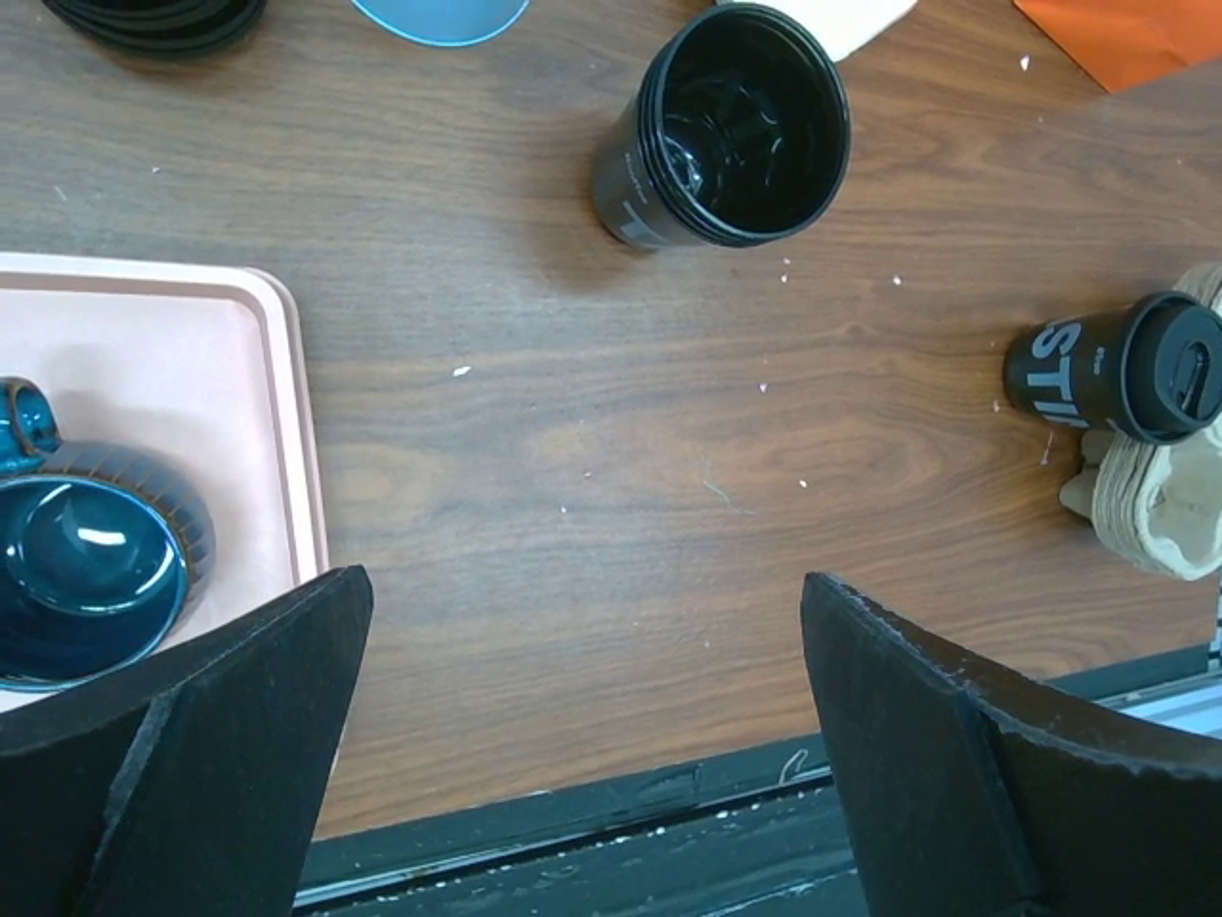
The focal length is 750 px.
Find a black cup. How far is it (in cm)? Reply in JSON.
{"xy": [728, 151], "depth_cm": 36.3}
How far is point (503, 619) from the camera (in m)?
0.388
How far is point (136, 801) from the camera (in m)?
0.077
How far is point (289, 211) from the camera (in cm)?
33.0
